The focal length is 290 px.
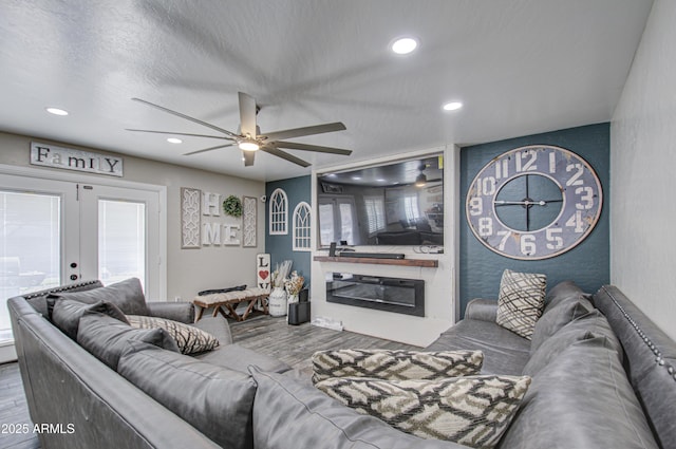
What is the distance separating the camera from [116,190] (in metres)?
3.76

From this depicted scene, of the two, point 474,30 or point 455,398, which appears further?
point 474,30

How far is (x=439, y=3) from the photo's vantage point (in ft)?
4.43

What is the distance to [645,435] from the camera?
650 millimetres

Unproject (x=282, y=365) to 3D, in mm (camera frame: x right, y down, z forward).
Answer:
(-346, 876, 1832)

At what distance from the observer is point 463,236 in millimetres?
3471

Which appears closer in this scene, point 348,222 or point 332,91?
point 332,91

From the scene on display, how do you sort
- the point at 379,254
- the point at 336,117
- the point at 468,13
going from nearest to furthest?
the point at 468,13
the point at 336,117
the point at 379,254

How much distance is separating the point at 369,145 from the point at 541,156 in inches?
70.6

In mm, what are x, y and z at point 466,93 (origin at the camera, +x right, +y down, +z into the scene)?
(967, -987, 2215)

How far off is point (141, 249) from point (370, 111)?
3556mm

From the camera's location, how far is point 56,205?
333cm

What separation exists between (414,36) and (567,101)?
63.4 inches

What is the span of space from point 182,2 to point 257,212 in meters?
4.40

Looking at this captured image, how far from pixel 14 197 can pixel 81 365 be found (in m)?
3.36

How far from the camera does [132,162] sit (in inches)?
154

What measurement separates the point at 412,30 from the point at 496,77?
32.5 inches

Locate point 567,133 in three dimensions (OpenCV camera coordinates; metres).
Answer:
(2.26, -0.89, 2.89)

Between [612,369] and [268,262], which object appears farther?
[268,262]

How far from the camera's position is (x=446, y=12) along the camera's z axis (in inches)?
55.2

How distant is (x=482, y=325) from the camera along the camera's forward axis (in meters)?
2.58

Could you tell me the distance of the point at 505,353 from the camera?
6.71 ft

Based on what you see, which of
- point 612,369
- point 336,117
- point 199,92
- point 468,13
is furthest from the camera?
point 336,117
